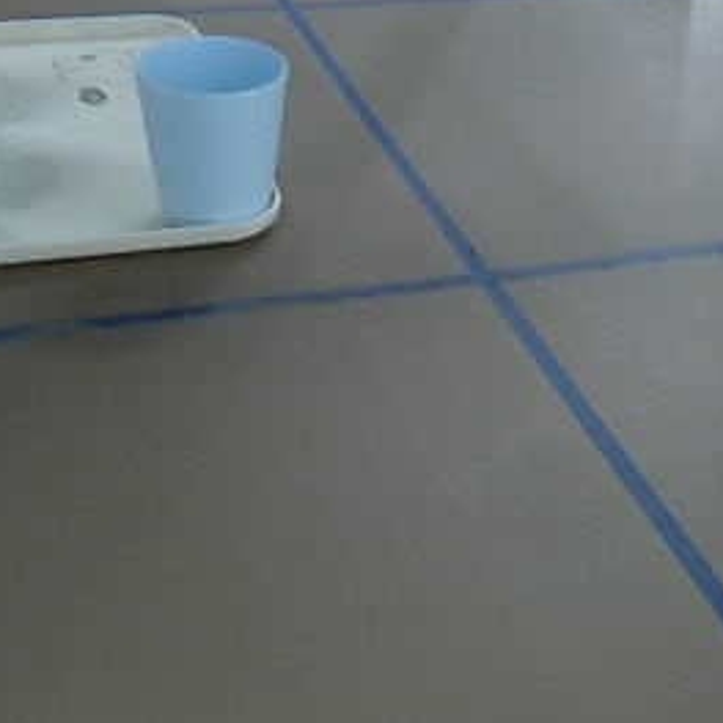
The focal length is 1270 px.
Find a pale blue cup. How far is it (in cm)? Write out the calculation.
Location: (207, 86)
Endpoints: (211, 37), (211, 224)
Apparent size = 224 - 37 = 187 px
Actual size ≈ 9.8 cm
Depth = focal length · actual size / apparent size = 1270 · 9.8 / 187 = 66.6 cm
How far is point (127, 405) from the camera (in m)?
0.551
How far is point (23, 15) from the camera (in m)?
0.910
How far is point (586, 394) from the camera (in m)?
0.577
